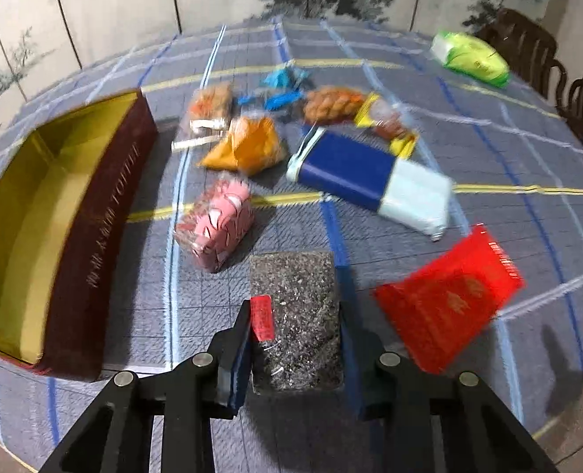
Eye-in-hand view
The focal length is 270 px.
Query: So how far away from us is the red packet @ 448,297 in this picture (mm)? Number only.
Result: 134
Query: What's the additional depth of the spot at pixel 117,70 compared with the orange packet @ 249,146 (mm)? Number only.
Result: 184
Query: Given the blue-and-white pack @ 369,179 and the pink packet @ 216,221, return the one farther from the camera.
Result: blue-and-white pack
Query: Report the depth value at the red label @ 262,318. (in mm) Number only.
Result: 102
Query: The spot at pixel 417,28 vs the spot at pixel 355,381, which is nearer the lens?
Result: spot at pixel 355,381
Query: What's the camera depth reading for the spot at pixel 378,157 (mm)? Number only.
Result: 184
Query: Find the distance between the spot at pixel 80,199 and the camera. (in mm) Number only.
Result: 121
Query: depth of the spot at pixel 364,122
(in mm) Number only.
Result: 207
